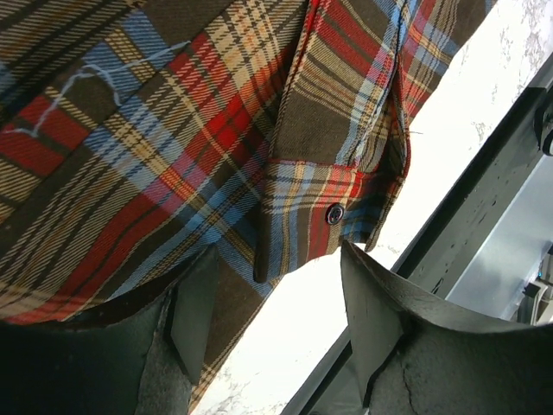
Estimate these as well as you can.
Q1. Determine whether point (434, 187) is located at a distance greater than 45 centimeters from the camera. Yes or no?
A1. no

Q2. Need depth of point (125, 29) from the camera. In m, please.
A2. 0.089 meters

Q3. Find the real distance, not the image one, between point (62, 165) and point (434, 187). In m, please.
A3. 0.286 meters

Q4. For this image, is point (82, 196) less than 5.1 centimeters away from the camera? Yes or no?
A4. no

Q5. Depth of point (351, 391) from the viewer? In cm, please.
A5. 33.7 centimeters

